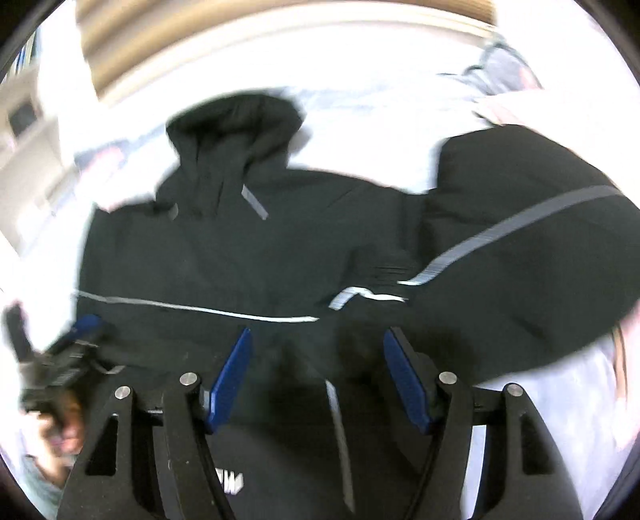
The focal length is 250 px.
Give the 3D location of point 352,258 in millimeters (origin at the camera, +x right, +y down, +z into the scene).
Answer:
(32, -7, 243)

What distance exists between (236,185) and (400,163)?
26.1 cm

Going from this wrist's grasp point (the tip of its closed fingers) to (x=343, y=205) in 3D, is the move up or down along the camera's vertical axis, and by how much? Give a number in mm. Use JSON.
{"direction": "up", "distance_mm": 107}

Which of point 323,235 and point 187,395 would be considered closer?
point 187,395

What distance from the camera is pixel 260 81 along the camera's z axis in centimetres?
59.4

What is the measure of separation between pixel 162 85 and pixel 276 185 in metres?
0.733

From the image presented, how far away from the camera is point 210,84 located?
22.80 inches

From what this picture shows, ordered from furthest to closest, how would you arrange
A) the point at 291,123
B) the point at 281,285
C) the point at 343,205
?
the point at 291,123 > the point at 343,205 > the point at 281,285

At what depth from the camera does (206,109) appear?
397 millimetres

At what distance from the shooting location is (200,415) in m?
0.060

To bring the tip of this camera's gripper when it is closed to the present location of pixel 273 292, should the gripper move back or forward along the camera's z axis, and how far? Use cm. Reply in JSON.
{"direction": "forward", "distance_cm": 10.6}

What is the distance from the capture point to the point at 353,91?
0.528 metres

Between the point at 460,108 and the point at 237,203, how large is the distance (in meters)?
0.533

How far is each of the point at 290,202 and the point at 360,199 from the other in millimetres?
87

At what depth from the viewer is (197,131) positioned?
0.426 metres

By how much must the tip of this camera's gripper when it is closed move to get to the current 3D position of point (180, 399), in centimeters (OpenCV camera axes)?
(-4.6, 0.7, -6.8)

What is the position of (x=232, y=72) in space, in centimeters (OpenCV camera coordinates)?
(-27.2, -60.1, 55.5)

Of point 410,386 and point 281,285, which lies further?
point 281,285

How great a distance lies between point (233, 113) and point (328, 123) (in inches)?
7.94

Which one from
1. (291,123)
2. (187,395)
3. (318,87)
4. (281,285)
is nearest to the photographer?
(187,395)

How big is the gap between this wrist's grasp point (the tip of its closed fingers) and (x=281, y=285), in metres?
0.117

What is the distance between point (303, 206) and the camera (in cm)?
29.2

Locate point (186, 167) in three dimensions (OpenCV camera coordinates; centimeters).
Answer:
(-24.8, -18.2, 38.3)

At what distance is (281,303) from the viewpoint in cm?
22.9

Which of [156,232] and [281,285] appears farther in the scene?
[156,232]

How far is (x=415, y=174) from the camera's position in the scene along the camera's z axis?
1.125ft

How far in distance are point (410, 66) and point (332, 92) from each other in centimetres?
28.8
